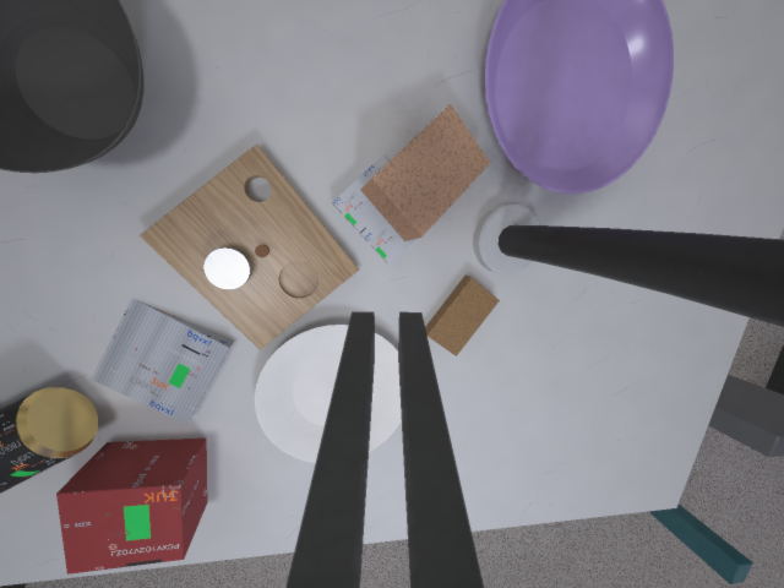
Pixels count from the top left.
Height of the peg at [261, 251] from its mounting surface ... 0.8 cm
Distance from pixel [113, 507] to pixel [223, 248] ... 28.1 cm
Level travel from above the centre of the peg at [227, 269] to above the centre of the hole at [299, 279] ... 7.0 cm
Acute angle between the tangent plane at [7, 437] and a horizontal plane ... 23°
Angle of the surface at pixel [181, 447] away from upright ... 0°
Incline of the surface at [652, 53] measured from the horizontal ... 46°
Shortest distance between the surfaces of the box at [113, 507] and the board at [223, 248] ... 14.1 cm
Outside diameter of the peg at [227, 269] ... 4.2 cm
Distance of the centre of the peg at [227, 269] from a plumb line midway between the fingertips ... 11.8 cm
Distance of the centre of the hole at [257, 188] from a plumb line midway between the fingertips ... 10.8 cm
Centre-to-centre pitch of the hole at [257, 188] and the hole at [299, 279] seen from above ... 10.3 cm
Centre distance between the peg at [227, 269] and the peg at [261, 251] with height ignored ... 3.7 cm
